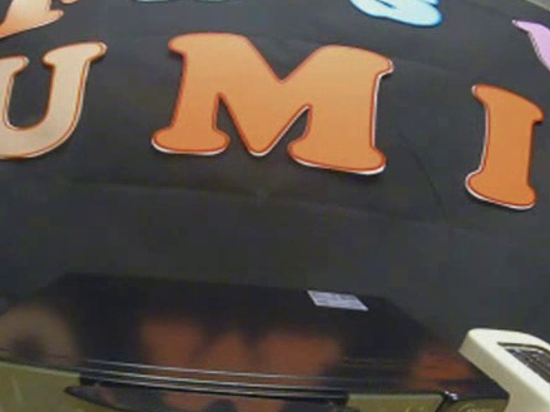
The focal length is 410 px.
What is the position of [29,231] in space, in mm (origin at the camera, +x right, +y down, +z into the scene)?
(-401, 27, 594)

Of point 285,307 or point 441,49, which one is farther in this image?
point 441,49

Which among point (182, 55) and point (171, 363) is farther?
point (182, 55)

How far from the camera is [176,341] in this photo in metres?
0.24

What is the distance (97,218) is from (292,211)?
0.995ft

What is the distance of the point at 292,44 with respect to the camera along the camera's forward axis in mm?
617

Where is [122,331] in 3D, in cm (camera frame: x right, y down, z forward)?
(-9.8, 9.1, 23.9)

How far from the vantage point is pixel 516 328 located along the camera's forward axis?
2.178 ft

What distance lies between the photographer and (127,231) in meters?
0.61

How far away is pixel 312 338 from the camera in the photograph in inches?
10.78

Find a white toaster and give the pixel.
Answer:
[546, 411]

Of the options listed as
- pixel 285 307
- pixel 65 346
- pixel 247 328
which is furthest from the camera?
pixel 285 307

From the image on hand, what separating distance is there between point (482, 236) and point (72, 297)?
2.094 feet

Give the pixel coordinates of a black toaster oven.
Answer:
[213, 397]

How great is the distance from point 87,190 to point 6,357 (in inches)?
18.52

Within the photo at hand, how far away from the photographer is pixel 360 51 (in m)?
0.63

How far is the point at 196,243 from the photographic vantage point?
61.8 centimetres

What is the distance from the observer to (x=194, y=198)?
0.61 meters

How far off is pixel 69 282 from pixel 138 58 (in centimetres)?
44.3
